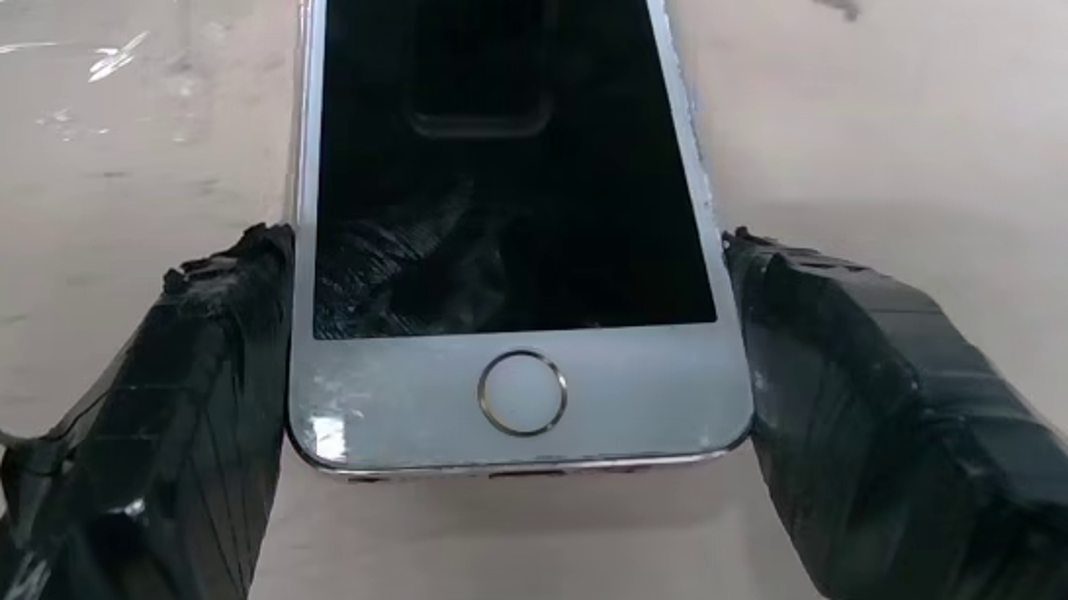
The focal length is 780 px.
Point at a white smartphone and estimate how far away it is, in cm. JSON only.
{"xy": [513, 298], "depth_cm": 9.6}
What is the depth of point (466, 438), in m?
0.09
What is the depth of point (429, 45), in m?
0.12
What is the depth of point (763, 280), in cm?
9.0
